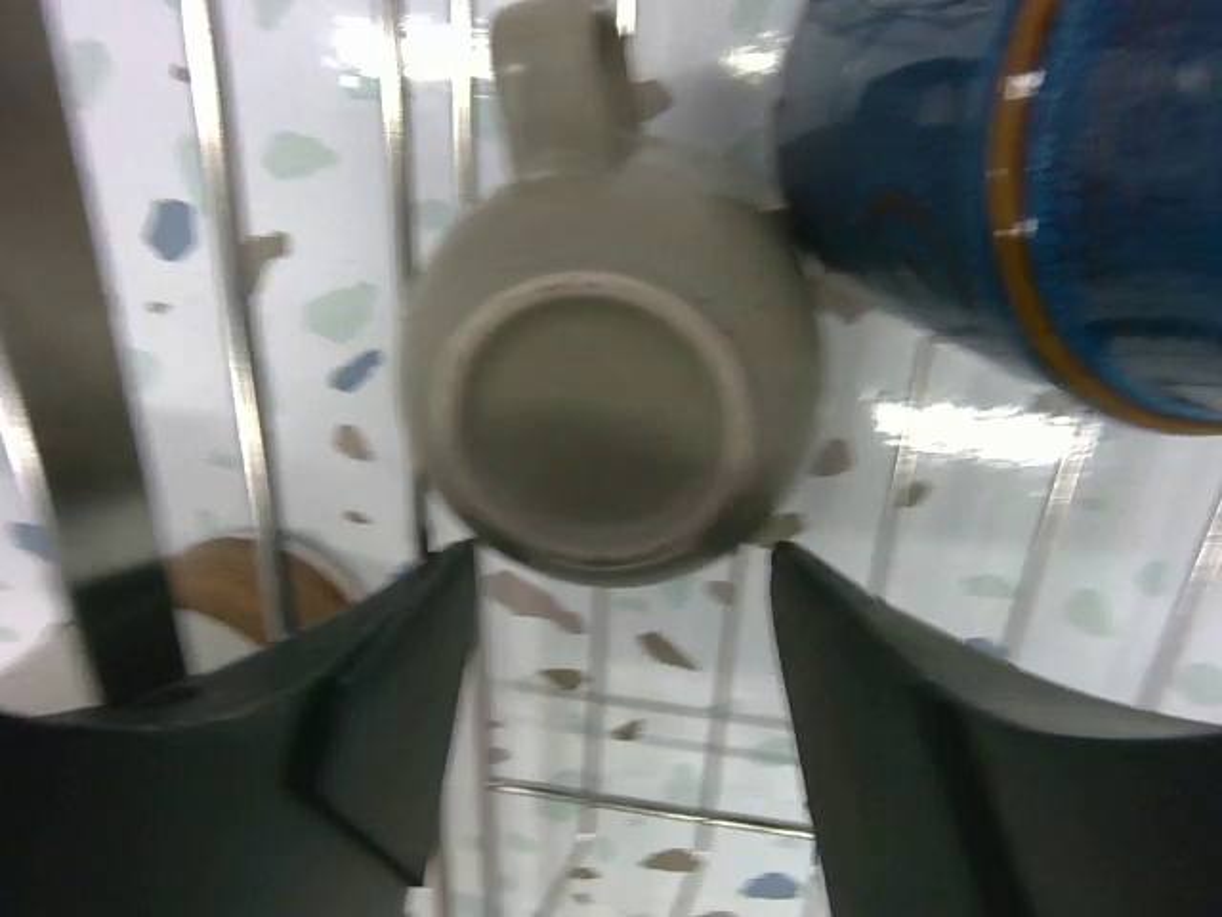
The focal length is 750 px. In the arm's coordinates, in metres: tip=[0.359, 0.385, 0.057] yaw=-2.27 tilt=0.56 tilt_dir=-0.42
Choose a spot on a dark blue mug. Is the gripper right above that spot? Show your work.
Dark blue mug: pixel (1003, 163)
Spot straight below the gripper: (649, 489)
Offset right in the image ≈ 0.044 m
Offset up in the image ≈ 0.070 m
Image right, in the arm's axes = (cos(yaw), sin(yaw)) = (cos(-2.27), sin(-2.27)) = (-0.644, -0.765)
Image up, in the arm's axes = (-sin(yaw), cos(yaw)) = (0.765, -0.644)
Move = offset right · image right + offset up · image up = 0.044 · (-0.644, -0.765) + 0.070 · (0.765, -0.644) = (0.025, -0.079) m
Target = tip + move = (0.359, 0.385) + (0.025, -0.079) = (0.384, 0.306) m
Length of the move = √(0.025² + (-0.079)²) = 0.083 m
Lined up (within 0.02 m)? 0.083 ≥ 0.02, so no
